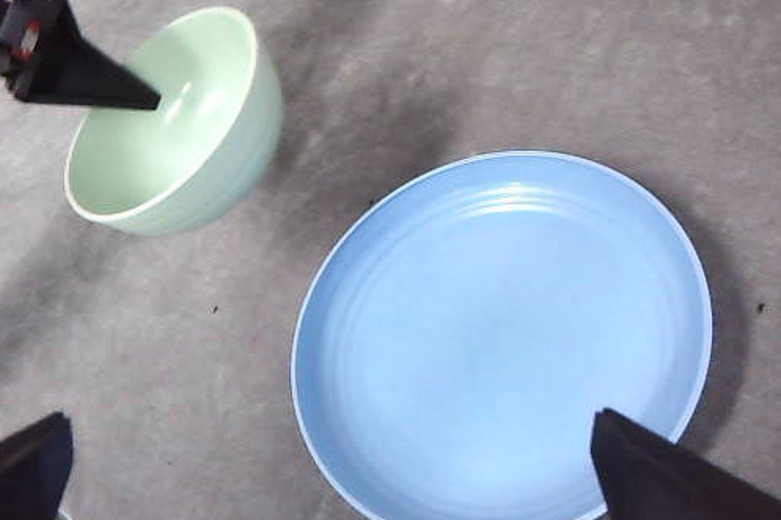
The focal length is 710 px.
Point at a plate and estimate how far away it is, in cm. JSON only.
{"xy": [519, 292], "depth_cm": 35.7}
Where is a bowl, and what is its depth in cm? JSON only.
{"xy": [164, 170], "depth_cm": 42.9}
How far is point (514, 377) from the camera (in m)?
0.33
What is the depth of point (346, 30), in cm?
52.8
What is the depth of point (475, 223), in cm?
38.1
